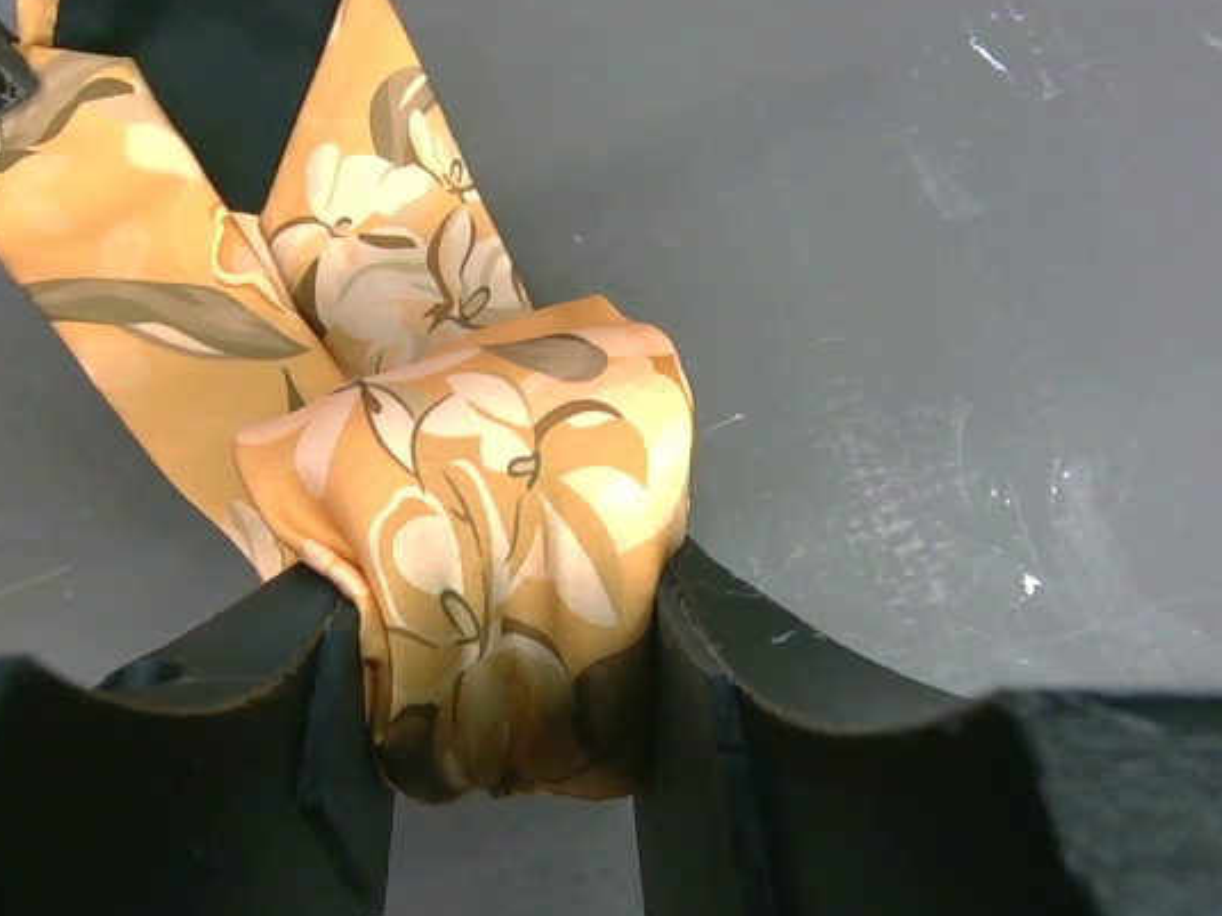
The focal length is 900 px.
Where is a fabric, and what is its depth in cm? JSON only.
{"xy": [231, 197], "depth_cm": 15.3}
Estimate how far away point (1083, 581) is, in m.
0.14
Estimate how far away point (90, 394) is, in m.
0.17
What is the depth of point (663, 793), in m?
0.10
